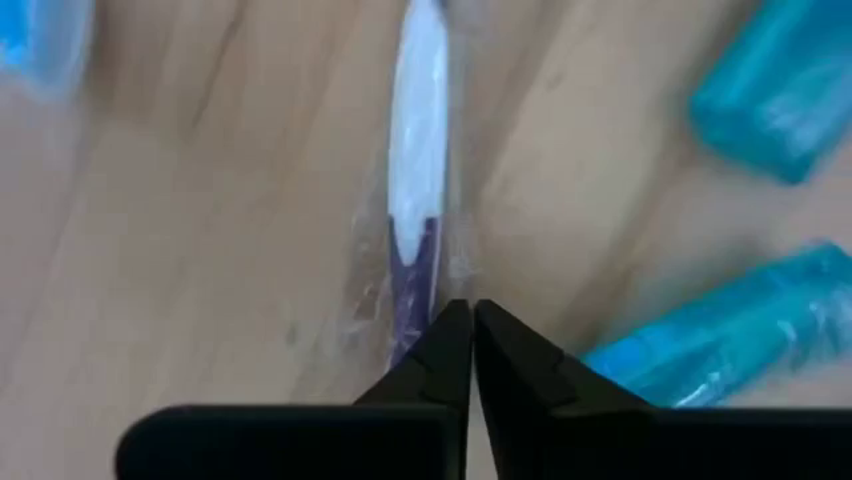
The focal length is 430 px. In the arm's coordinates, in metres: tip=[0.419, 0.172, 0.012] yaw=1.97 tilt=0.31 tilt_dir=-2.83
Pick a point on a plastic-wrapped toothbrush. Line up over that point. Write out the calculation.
Plastic-wrapped toothbrush: at (416, 212)
Where the gripper would land: (467, 310)
Error right in the picture: about -0.014 m
Error up in the picture: about 0.026 m
Picture right, in the arm's axes = (cos(yaw), sin(yaw)) = (cos(1.97), sin(1.97)) = (-0.389, 0.921)
Picture up, in the arm's axes = (-sin(yaw), cos(yaw)) = (-0.921, -0.389)
Move = error right * picture right + error up * picture up = -0.014 * (-0.389, 0.921) + 0.026 * (-0.921, -0.389) = (-0.018, -0.023) m
Target = tip + move = (0.419, 0.172) + (-0.018, -0.023) = (0.401, 0.149) m
Length of the move = sqrt((-0.018)^2 + (-0.023)^2) = 0.029 m
Already lined up (within 0.02 m)? 0.029 >= 0.02, so no
